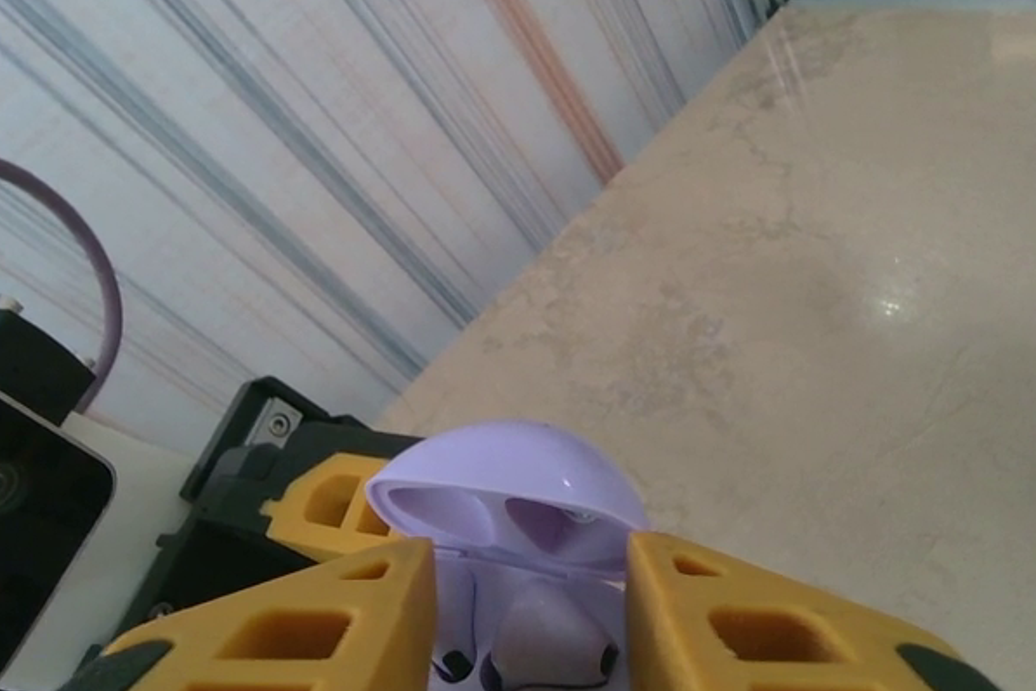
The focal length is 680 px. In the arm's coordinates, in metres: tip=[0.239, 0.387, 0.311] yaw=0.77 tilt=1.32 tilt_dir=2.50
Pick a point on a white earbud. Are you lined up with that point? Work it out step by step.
White earbud: at (550, 644)
Going straight down, the gripper lands at: (543, 581)
Offset right in the image ≈ -0.001 m
Offset up in the image ≈ -0.008 m
Image right, in the arm's axes = (cos(yaw), sin(yaw)) = (cos(0.77), sin(0.77)) = (0.718, 0.696)
Image up, in the arm's axes = (-sin(yaw), cos(yaw)) = (-0.696, 0.718)
Move = offset right · image right + offset up · image up = -0.001 · (0.718, 0.696) + (-0.008) · (-0.696, 0.718) = (0.005, -0.006) m
Target = tip + move = (0.239, 0.387) + (0.005, -0.006) = (0.244, 0.381) m
Distance to move = √(0.005² + (-0.006)²) = 0.008 m
Lined up (within 0.02 m)? 0.008 < 0.02, so yes
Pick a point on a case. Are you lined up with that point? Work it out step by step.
Case: at (519, 502)
Going straight down, the gripper lands at: (543, 581)
Offset right in the image ≈ 0.001 m
Offset up in the image ≈ 0.009 m
Image right, in the arm's axes = (cos(yaw), sin(yaw)) = (cos(0.77), sin(0.77)) = (0.718, 0.696)
Image up, in the arm's axes = (-sin(yaw), cos(yaw)) = (-0.696, 0.718)
Move = offset right · image right + offset up · image up = 0.001 · (0.718, 0.696) + 0.009 · (-0.696, 0.718) = (-0.006, 0.007) m
Target = tip + move = (0.239, 0.387) + (-0.006, 0.007) = (0.233, 0.394) m
Distance to move = √((-0.006)² + 0.007²) = 0.009 m
Lined up (within 0.02 m)? 0.009 < 0.02, so yes
